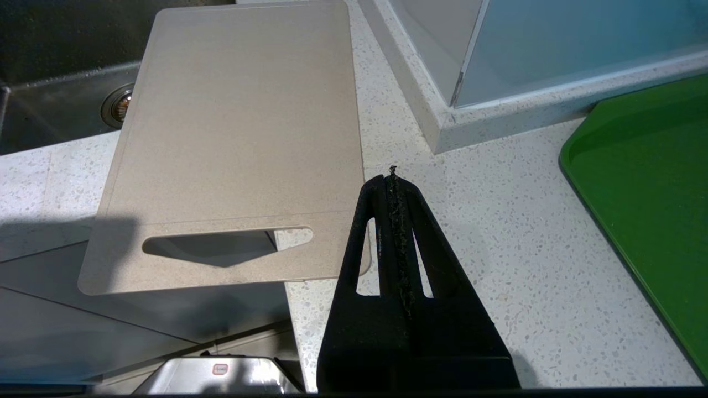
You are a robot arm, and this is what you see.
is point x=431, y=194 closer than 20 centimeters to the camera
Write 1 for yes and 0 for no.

0

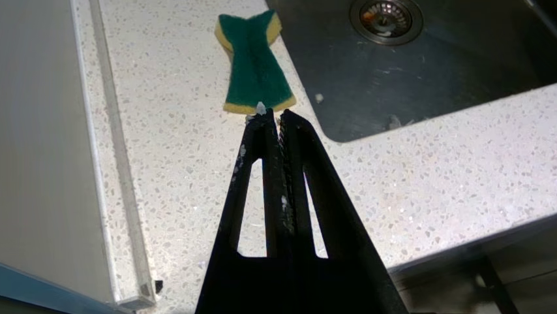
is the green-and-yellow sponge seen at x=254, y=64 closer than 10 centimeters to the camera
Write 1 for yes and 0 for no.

0

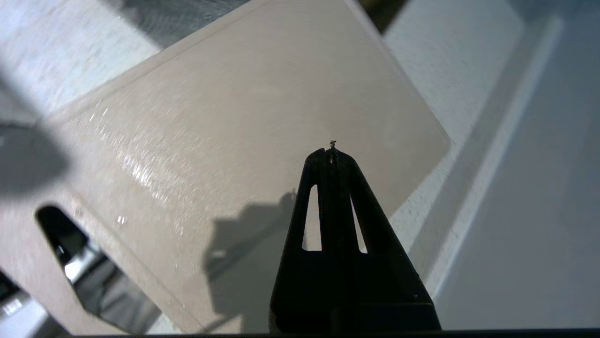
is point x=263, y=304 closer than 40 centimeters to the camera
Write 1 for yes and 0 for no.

1

